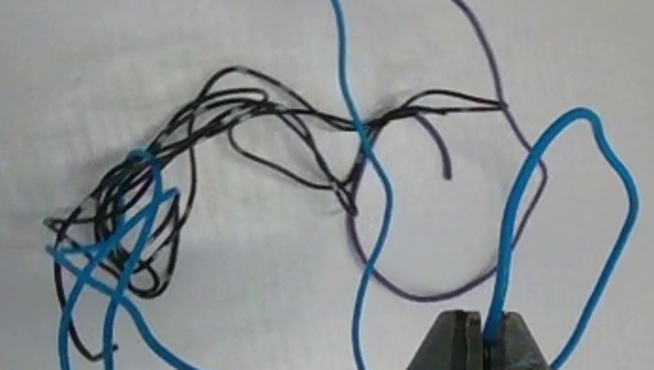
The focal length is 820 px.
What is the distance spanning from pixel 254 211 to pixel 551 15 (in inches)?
4.81

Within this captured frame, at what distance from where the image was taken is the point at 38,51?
22.4 cm

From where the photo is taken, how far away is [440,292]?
10.40 inches

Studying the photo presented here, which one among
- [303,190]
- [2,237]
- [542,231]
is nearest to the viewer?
[2,237]

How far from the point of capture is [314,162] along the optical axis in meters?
0.249

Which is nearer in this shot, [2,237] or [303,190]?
[2,237]

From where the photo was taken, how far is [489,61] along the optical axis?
26.7 cm

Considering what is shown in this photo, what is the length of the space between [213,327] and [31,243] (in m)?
0.052

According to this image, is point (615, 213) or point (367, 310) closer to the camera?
point (367, 310)

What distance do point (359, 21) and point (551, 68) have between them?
72mm

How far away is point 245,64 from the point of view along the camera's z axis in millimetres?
241

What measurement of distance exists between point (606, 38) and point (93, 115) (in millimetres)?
173

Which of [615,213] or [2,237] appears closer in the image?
[2,237]

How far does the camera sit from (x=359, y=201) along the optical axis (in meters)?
0.253

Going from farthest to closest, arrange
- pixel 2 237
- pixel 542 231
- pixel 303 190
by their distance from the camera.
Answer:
pixel 542 231, pixel 303 190, pixel 2 237

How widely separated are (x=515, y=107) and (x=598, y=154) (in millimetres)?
40

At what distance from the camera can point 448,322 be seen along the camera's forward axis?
12.9 centimetres

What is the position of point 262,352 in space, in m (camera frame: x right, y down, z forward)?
(-0.019, 0.050, 0.245)

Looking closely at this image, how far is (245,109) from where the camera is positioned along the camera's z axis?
24.1 cm

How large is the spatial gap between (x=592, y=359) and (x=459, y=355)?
0.196 m

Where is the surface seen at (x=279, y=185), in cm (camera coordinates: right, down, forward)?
(-1.4, 0.0, 24.5)

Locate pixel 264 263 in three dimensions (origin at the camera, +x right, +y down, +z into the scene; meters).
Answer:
(-0.018, 0.024, 0.244)

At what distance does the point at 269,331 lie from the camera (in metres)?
0.246
